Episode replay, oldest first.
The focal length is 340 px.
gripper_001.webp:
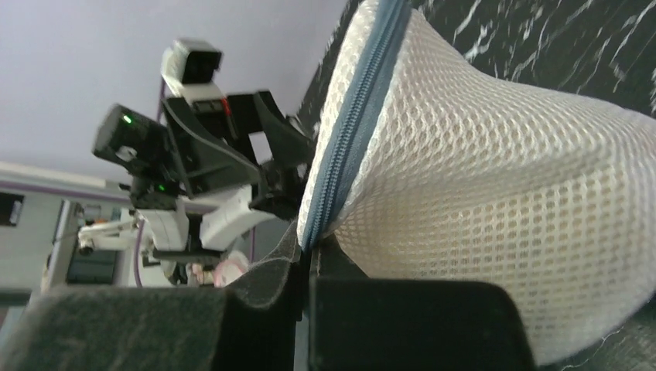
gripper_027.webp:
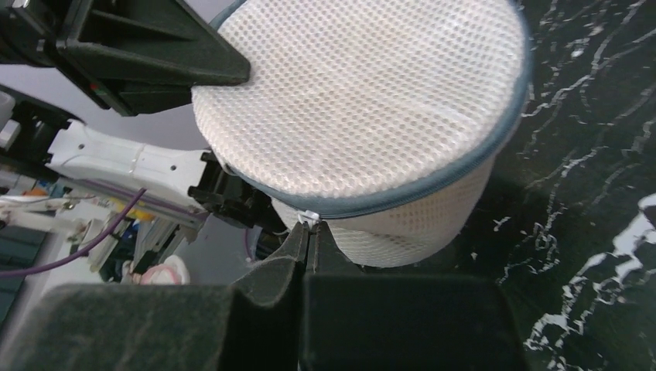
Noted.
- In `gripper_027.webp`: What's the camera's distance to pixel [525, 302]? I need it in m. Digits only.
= 0.242
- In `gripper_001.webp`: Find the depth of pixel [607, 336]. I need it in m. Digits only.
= 0.252
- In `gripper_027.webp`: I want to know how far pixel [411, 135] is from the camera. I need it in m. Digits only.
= 0.139
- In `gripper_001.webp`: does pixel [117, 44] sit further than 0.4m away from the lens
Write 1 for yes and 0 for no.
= 1
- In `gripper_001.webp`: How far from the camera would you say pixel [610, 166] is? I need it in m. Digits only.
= 0.115
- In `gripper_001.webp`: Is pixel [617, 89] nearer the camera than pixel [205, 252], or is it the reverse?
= pixel [617, 89]
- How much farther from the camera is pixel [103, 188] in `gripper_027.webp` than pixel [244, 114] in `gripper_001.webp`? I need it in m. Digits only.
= 0.208
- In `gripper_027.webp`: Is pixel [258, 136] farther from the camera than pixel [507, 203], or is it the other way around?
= pixel [507, 203]
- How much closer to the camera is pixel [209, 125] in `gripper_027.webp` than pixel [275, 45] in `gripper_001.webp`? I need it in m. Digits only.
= 0.541
